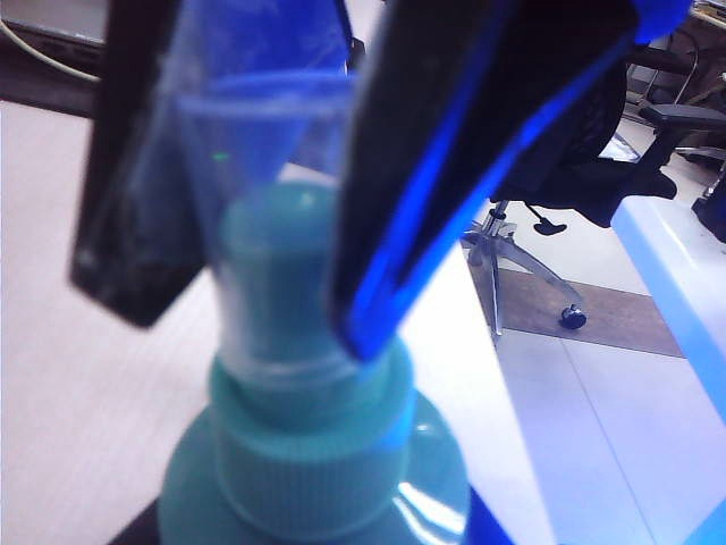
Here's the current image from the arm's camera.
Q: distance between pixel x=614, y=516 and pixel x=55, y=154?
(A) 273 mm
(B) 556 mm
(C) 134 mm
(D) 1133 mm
D
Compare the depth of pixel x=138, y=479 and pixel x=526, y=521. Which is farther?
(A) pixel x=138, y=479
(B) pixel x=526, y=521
B
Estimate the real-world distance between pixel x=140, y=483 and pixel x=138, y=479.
1 mm
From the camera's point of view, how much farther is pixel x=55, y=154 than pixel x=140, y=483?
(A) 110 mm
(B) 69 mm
A
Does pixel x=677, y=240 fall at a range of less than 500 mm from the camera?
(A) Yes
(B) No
A
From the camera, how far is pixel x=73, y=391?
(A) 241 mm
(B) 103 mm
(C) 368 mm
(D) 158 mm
D
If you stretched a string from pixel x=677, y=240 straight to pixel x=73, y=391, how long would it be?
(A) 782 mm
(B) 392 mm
B
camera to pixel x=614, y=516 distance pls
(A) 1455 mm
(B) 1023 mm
B
